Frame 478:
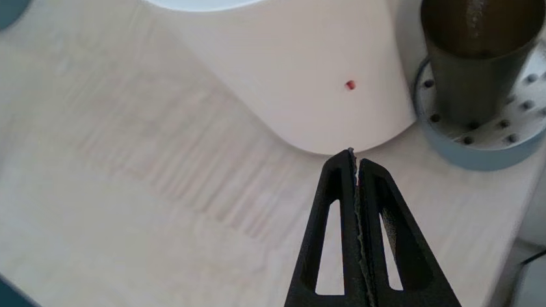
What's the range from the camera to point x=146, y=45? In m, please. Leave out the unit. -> 0.60
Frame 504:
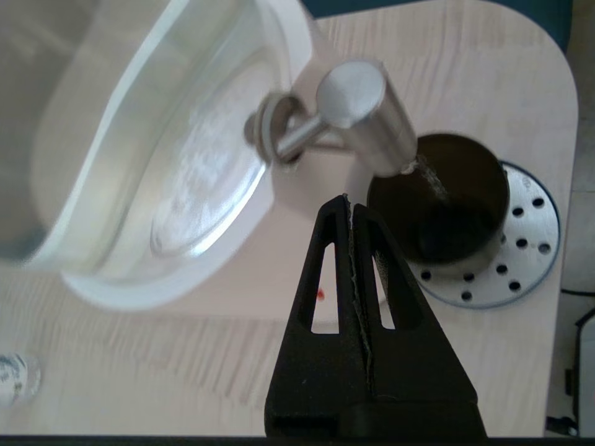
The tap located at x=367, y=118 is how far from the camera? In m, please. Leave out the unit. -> 0.13
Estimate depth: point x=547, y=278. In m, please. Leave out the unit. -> 0.32
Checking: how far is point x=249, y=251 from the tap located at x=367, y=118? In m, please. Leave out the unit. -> 0.09
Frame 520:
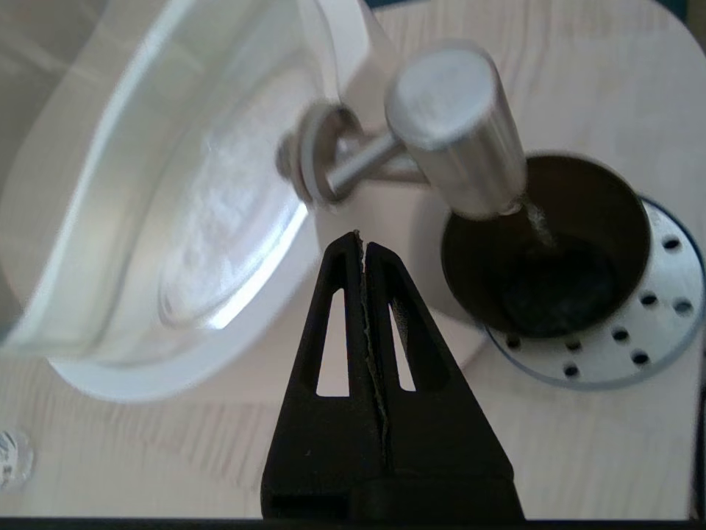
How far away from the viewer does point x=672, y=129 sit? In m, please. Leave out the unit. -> 0.33
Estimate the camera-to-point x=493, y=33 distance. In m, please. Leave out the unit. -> 0.41
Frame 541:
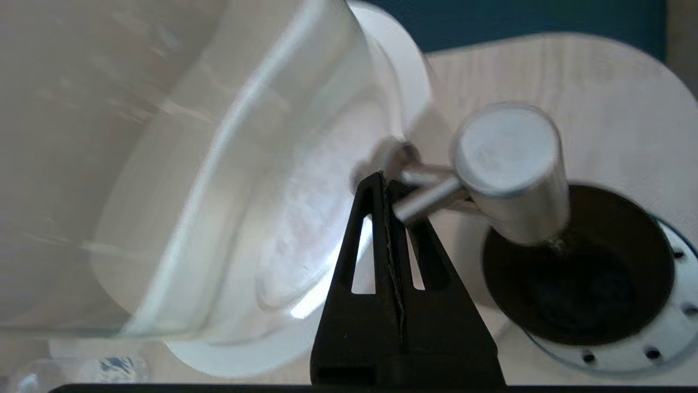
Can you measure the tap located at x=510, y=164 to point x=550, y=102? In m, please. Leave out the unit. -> 0.33
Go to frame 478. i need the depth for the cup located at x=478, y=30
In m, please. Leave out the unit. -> 0.30
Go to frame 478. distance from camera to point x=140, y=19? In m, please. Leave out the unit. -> 0.62
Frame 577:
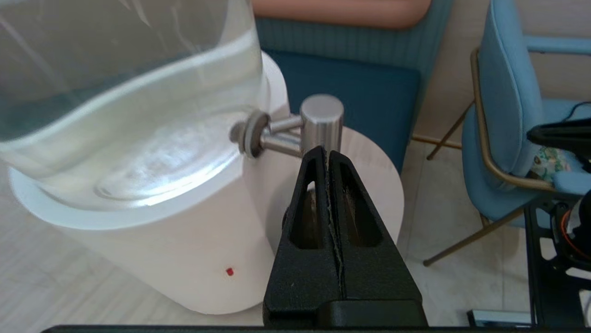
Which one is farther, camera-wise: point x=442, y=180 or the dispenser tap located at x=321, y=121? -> point x=442, y=180
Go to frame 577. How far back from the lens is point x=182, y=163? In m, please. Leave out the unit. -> 0.18
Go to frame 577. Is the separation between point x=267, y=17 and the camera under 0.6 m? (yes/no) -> no
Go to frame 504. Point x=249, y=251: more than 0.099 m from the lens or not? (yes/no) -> yes
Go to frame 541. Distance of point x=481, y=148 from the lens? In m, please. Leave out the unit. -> 0.09
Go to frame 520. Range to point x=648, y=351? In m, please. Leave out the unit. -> 0.27
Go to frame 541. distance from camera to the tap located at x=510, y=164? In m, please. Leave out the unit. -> 0.08
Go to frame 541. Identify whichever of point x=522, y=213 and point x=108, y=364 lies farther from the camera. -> point x=108, y=364
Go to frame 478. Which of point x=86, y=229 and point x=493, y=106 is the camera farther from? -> point x=86, y=229
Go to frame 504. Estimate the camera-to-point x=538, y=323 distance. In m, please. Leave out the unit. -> 0.32
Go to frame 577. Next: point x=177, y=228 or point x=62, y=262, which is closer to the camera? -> point x=177, y=228
